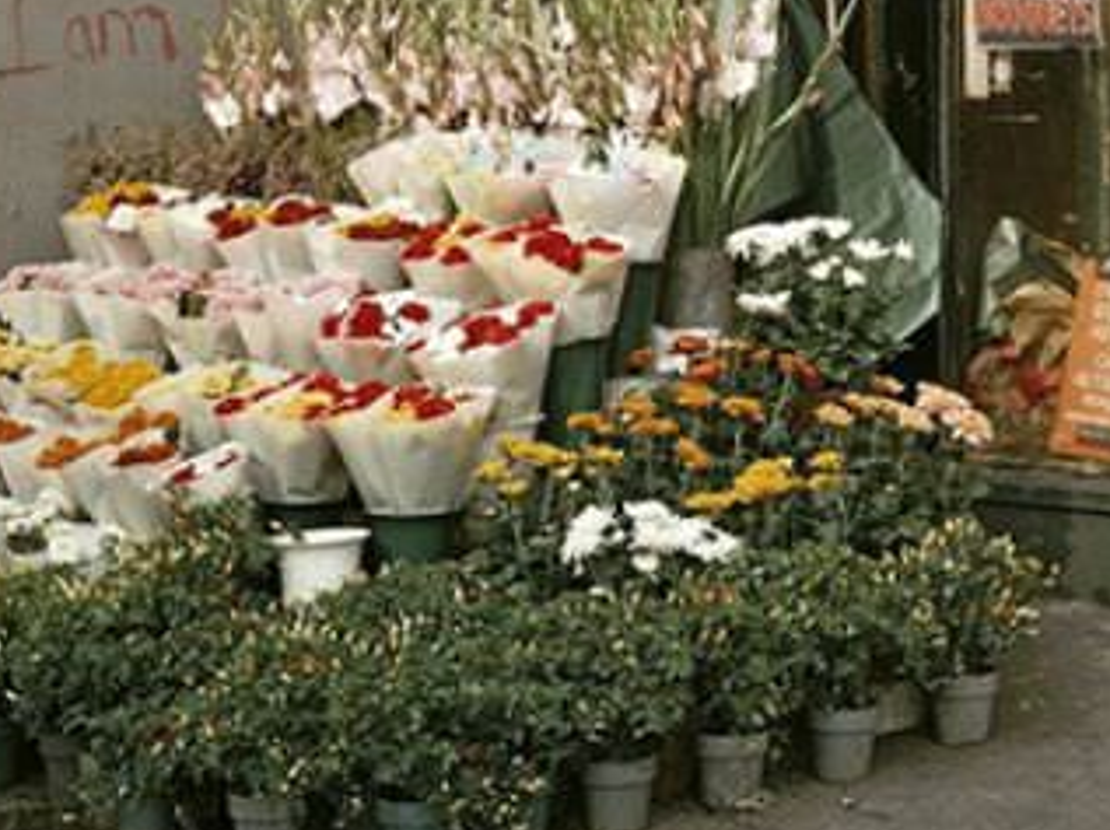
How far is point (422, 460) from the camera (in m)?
7.512
